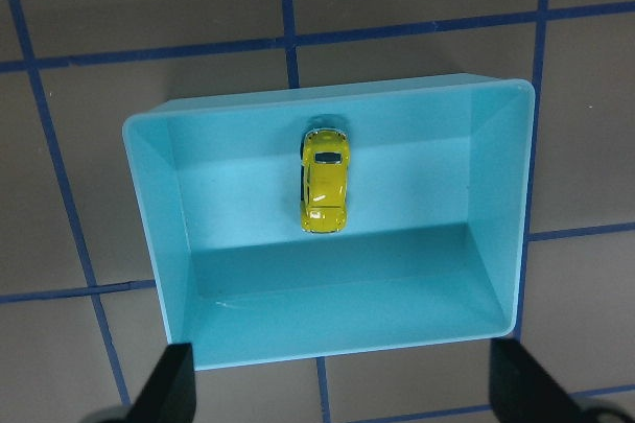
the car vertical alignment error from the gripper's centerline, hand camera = 2.3 inches up.
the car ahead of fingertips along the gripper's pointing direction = 12.1 inches.
